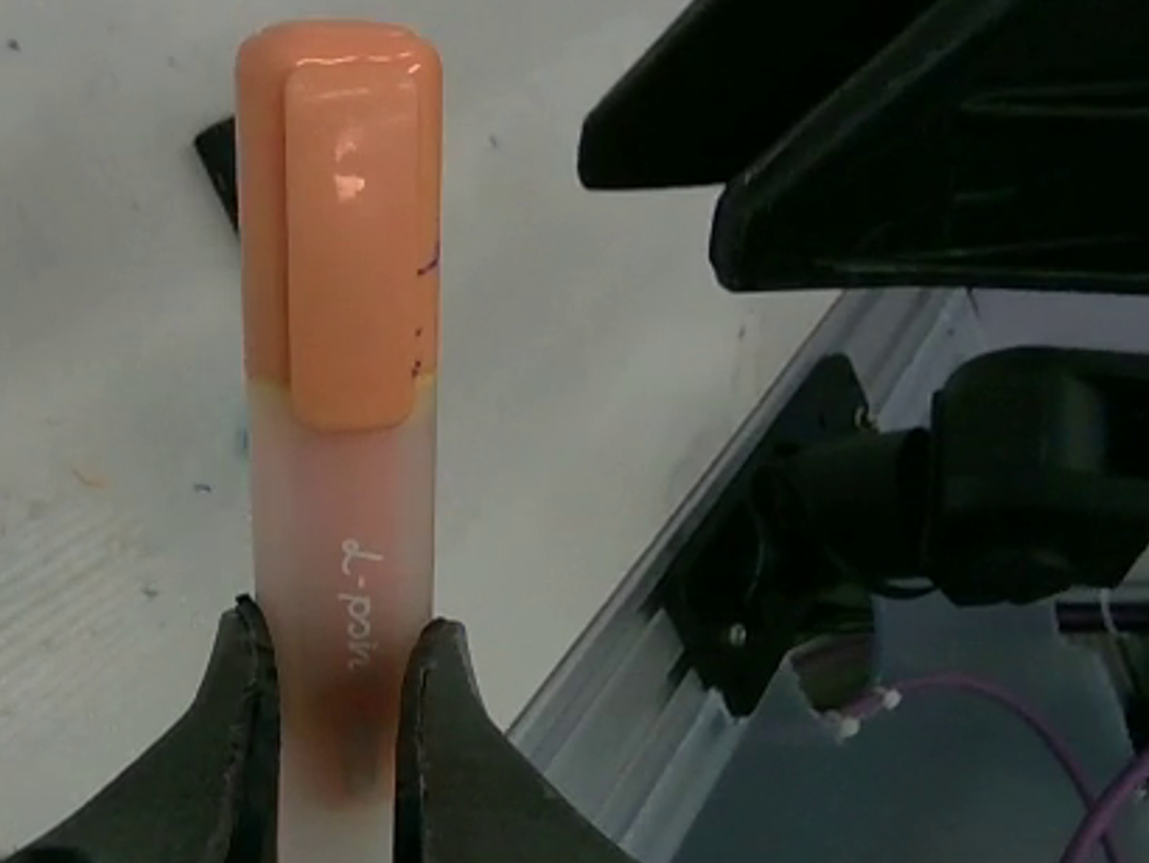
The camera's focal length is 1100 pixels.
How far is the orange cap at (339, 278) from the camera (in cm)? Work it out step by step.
Actual span: about 4.4 cm
Endpoints: (339, 23), (339, 430)
Span in pixels = 430 - 23 = 407 px
Depth = focal length * actual span / span in pixels = 1100 * 4.4 / 407 = 11.9 cm
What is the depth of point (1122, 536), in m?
0.363
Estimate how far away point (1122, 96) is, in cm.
13.8
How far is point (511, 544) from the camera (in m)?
0.375
